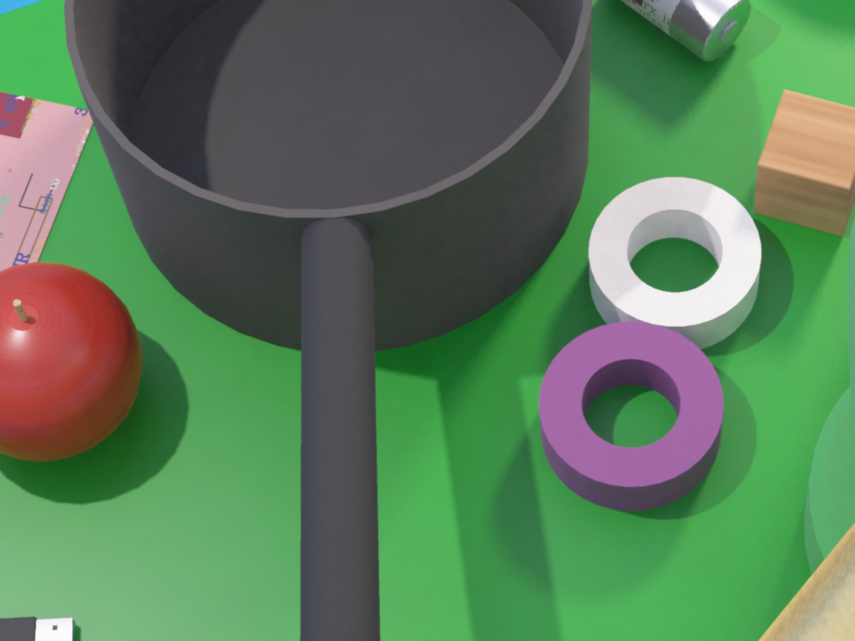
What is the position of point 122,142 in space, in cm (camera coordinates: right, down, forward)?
(-9.5, -5.5, 81.7)

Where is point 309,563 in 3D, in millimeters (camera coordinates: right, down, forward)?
(-33, 67, 724)

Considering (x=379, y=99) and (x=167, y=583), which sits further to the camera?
(x=379, y=99)

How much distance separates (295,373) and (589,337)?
3.97 inches

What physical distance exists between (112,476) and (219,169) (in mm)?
120

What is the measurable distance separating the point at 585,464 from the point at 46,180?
0.737 ft

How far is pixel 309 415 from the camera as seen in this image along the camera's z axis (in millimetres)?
757

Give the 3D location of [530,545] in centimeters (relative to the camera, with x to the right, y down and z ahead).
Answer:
(3.3, 7.3, 84.7)

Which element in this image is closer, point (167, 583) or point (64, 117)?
point (167, 583)

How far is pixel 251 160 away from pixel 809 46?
201 millimetres

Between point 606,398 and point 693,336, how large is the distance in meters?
0.04

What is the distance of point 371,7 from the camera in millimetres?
945

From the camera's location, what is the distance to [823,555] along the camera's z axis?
805 millimetres

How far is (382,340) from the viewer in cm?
87.7

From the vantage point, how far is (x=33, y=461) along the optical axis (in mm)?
873

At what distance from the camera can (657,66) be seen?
0.93 m

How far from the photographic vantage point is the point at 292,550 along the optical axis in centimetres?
85.1

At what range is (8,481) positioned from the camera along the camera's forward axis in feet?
2.85

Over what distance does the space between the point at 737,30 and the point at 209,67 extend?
18.8 cm

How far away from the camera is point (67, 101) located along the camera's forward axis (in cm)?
94.0
